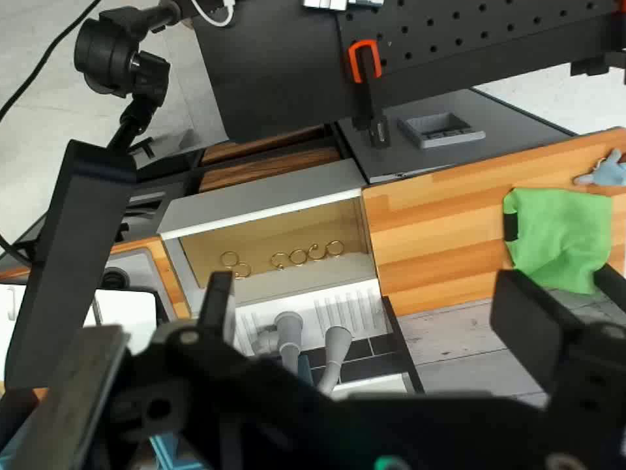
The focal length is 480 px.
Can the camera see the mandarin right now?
No

